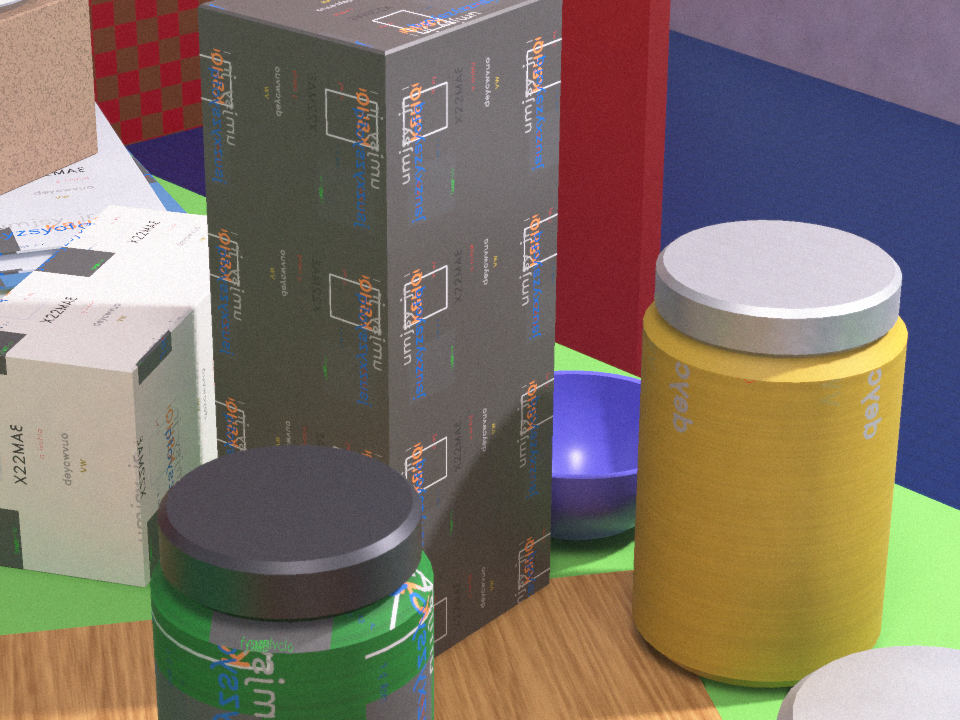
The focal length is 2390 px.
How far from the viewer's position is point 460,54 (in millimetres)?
653

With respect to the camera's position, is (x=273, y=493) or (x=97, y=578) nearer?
(x=273, y=493)

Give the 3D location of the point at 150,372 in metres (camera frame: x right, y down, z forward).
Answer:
(-0.103, 0.004, 0.744)

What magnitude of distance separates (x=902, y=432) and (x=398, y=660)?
7.414 ft

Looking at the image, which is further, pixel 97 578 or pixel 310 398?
pixel 97 578

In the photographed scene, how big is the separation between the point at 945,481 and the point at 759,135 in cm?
113.5

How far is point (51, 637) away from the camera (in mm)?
735

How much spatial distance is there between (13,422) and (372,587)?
263mm

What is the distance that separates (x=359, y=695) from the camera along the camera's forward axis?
524 millimetres

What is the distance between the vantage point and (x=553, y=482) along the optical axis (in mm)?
759

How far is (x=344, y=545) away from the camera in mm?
517

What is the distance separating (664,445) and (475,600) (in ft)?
0.279

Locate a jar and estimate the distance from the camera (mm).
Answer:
[293, 591], 511 mm

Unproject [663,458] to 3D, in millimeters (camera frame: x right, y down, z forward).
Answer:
(53, 29, 693)

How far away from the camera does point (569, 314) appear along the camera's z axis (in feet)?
8.482

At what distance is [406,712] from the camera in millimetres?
537

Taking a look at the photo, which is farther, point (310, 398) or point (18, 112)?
point (18, 112)

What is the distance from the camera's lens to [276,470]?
0.548 metres
